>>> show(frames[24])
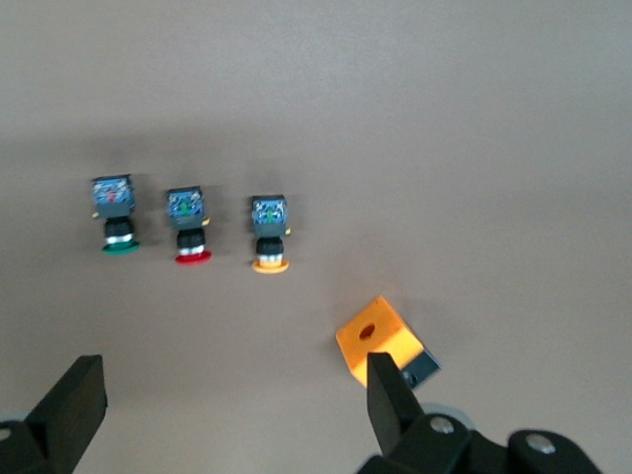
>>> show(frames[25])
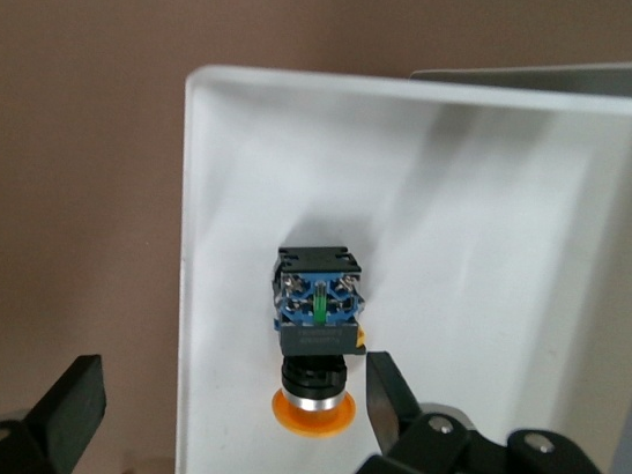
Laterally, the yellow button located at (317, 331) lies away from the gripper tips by 34 mm to the right.
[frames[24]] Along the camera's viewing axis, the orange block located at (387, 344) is 445 mm out.
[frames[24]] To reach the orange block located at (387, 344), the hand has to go right.
